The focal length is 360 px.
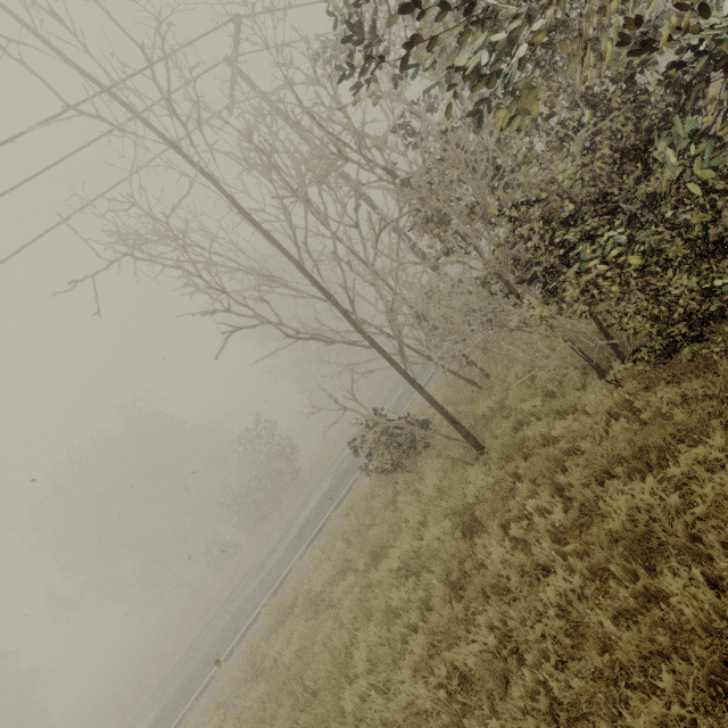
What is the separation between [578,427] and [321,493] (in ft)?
44.2

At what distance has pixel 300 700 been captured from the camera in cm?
618

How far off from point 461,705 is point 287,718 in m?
3.49

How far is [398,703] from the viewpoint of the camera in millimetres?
4227

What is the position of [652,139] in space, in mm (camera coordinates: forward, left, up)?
(4551, -3605, 2809)

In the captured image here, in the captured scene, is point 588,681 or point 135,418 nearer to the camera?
point 588,681

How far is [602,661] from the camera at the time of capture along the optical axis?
3352 mm

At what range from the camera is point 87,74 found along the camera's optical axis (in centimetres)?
681

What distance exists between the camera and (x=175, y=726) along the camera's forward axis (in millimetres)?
10555

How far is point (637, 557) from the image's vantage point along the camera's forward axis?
3717mm

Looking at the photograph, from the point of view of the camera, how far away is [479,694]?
423cm

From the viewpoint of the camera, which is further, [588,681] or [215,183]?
[215,183]

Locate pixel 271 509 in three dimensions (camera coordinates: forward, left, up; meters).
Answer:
(24.95, 6.36, -9.94)

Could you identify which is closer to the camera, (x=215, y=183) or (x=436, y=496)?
(x=215, y=183)

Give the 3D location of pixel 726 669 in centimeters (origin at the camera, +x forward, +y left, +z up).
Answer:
(262, -261, -220)

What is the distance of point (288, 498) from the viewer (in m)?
23.7

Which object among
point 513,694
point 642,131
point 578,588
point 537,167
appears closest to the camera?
point 513,694

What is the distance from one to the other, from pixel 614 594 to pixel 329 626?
5.40 meters

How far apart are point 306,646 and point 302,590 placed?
82.9 inches

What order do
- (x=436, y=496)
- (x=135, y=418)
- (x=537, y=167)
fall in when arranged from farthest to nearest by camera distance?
(x=135, y=418) → (x=436, y=496) → (x=537, y=167)

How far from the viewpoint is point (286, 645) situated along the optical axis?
8195 mm

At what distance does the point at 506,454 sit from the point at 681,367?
9.80 ft
